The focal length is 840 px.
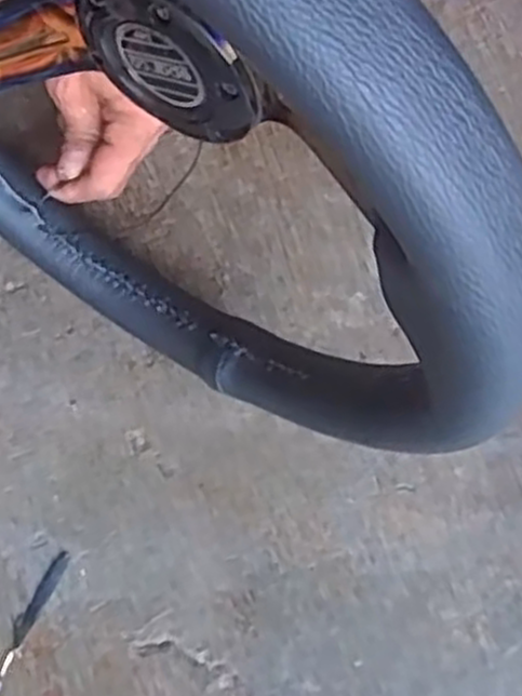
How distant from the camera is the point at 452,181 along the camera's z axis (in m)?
0.17

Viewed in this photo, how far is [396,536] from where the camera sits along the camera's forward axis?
1.454 ft

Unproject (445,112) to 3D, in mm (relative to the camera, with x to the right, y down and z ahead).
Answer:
(37, -48, 167)

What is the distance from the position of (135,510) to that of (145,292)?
10.8cm

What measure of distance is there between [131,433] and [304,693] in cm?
14.3

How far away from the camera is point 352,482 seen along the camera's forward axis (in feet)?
1.47

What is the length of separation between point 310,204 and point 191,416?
14.0 centimetres

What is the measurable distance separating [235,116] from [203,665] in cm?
25.8

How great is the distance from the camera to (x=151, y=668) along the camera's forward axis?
1.375ft

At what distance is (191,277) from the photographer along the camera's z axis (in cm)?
47.3

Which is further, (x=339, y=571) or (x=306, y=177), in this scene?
(x=306, y=177)

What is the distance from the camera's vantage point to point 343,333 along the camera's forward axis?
0.47m

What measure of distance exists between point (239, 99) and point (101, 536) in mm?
234

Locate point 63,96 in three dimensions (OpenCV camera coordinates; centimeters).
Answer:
(-10.3, -13.0, 41.6)

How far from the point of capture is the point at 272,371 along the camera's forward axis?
40.0cm

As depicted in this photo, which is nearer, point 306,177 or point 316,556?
point 316,556

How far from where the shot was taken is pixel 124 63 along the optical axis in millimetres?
328

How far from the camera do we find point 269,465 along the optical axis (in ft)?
1.47

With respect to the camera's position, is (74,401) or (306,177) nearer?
(74,401)

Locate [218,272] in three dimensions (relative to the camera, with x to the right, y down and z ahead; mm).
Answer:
(-24, -44, 475)

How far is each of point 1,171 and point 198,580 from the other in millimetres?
228
